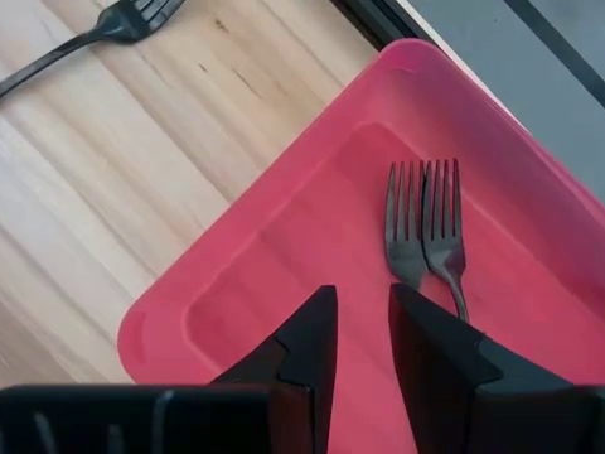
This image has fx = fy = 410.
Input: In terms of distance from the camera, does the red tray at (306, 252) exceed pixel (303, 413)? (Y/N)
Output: Y
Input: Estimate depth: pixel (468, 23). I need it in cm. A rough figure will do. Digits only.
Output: 120
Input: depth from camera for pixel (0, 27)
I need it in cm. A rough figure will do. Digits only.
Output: 23
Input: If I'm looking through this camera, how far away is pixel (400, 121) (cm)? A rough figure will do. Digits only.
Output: 24
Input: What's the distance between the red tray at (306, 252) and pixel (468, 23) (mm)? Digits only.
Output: 1259
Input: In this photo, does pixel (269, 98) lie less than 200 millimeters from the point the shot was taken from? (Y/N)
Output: N
